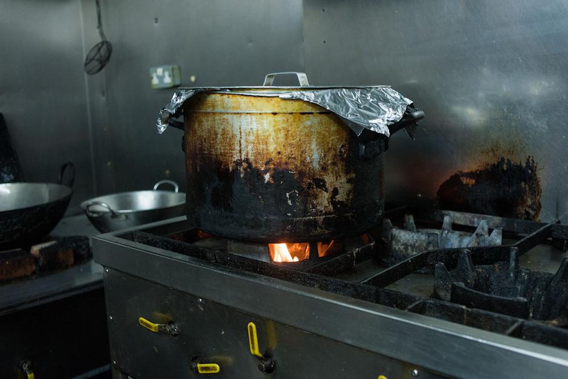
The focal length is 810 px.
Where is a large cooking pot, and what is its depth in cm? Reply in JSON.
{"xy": [280, 167], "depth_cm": 171.9}
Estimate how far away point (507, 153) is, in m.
2.050
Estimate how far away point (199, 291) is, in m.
1.728
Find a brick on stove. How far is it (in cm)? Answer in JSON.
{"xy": [61, 252], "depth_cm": 250.4}
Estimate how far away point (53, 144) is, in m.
3.367
